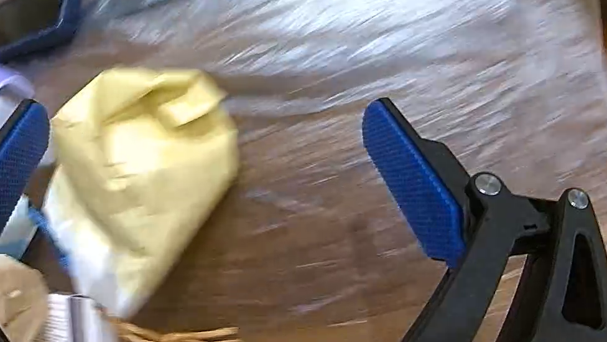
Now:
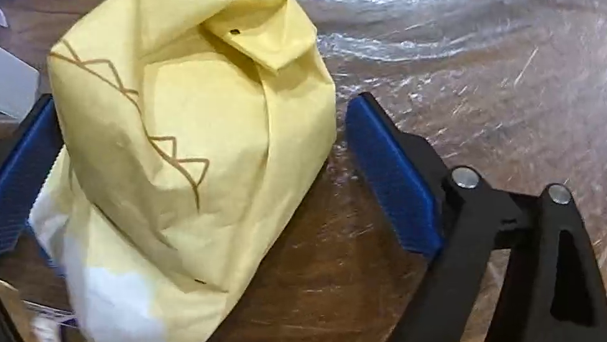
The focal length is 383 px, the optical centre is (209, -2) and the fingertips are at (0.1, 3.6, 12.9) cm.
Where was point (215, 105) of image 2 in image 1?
[145, 144]
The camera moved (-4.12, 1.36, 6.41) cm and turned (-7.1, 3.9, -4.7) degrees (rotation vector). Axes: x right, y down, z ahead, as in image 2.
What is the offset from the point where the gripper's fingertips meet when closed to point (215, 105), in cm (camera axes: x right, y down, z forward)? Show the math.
Same point in image 1: (145, 144)
Lens distortion: small
Corrected for the turn = (145, 144) rotated by (7.1, -3.9, 4.7) degrees = (111, 87)
Disparity in x = 111 - 215 = -104 px
Pixels from centre = 111 - 209 = -98 px
Depth = (focal length · move right - pixels from centre · move ahead) / disparity = (383 · (-4.12) - (-98) · 6.41) / (-104) = (-1577.96 - (-628.18)) / (-104) = -949.78 / (-104) = 9.1 cm
Right of the camera = (x - centre x) · depth / focal length = (215 - 209) · 9.1 / 383 = 0.1 cm
Down from the camera = (y - centre y) · depth / focal length = (105 - (-2)) · 9.1 / 383 = 2.5 cm
From the fingertips = (right, down, depth) - fingertips = (0.1, 2.5, 9.1) - (0.1, 3.6, 12.9) = (0.0, -1.1, -3.8) cm
Is that point where the fingertips would close? no
